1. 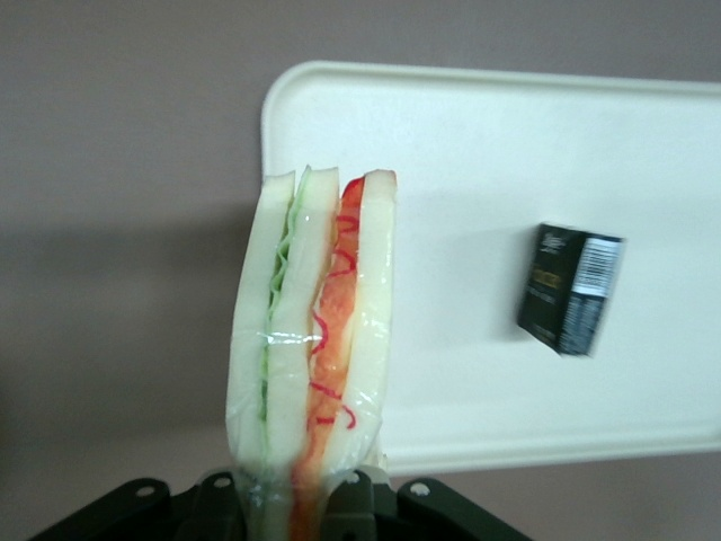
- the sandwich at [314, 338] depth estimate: 12.1 cm
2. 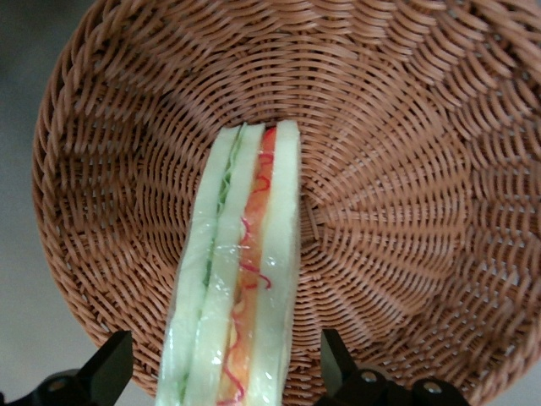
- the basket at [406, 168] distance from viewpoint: 20.0 cm
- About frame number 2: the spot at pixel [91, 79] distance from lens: 16.7 cm
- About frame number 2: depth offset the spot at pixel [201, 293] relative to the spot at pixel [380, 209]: -6.4 cm
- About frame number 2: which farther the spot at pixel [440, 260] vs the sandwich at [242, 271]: the spot at pixel [440, 260]
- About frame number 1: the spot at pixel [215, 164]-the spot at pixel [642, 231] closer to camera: the spot at pixel [215, 164]
